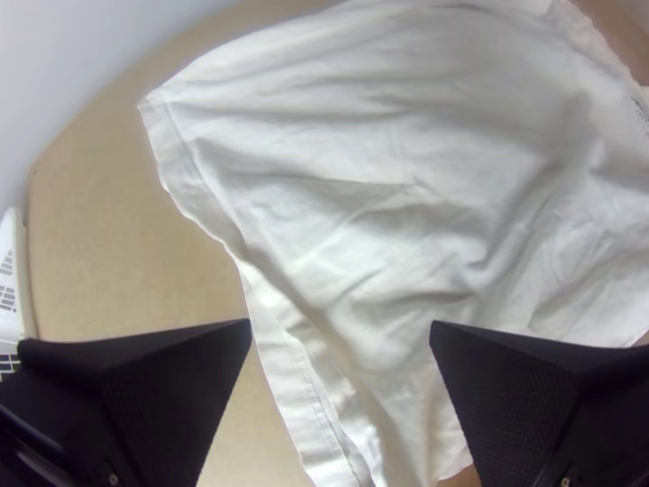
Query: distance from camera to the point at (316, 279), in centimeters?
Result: I'd say 20.3 cm.
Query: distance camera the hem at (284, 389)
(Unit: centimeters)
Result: Looks like 19.2 cm.
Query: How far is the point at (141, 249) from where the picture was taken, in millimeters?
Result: The point at (141, 249) sits about 241 mm away.
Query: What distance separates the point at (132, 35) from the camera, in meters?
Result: Roughly 0.399 m from the viewpoint.
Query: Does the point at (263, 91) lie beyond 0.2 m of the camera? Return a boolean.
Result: true
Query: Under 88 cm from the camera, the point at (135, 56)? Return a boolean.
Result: true
